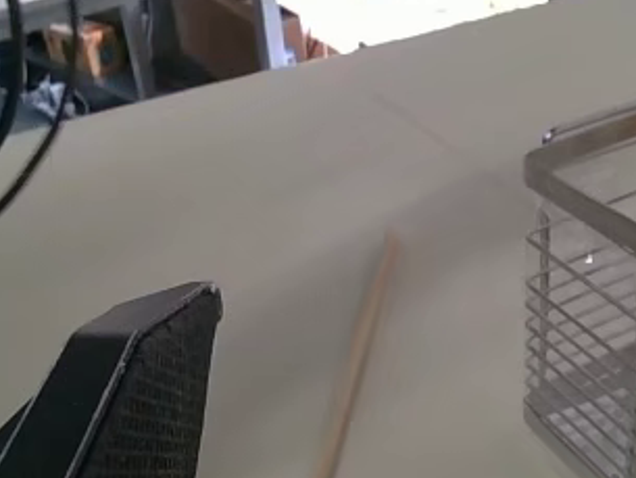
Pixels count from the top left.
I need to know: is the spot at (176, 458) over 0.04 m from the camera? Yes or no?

yes

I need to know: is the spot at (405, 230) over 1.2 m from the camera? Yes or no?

no

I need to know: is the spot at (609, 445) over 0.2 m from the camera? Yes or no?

yes

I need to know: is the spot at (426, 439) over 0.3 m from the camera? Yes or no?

yes

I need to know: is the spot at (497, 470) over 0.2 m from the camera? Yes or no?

yes

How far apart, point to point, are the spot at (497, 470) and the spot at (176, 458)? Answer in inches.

About 11.3 in.

